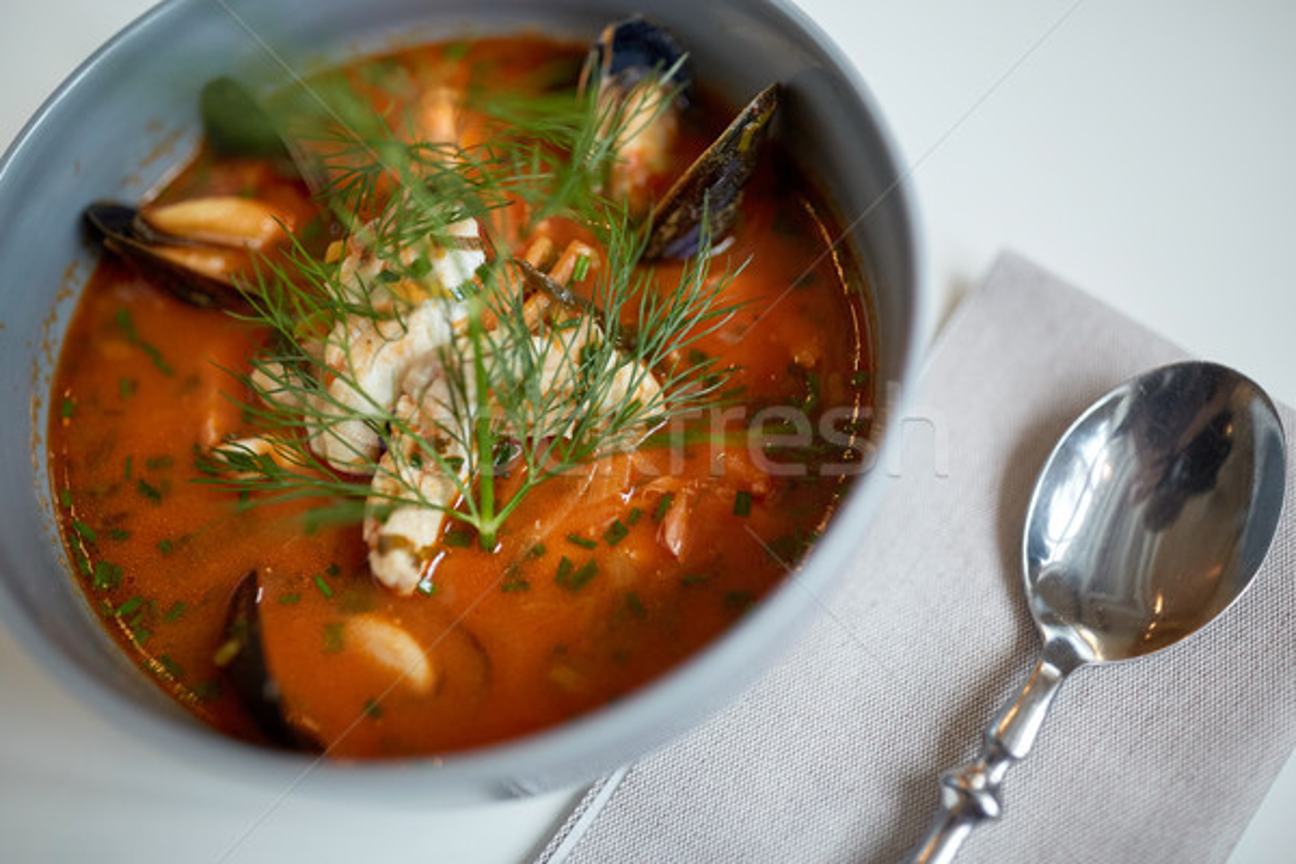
Q: Tell me if the spoon bowl at x=1154, y=510 is wider than 2.7 inches. Return a boolean.
A: False
